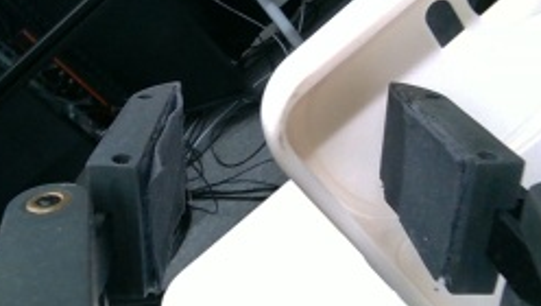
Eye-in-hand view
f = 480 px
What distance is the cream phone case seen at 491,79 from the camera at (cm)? 10.9 cm
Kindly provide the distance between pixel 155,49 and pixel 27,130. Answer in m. 0.522 m
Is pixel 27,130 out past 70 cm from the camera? yes
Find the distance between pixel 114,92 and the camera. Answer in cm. 168.3 cm
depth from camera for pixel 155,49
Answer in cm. 154.9 cm
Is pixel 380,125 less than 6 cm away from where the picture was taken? no
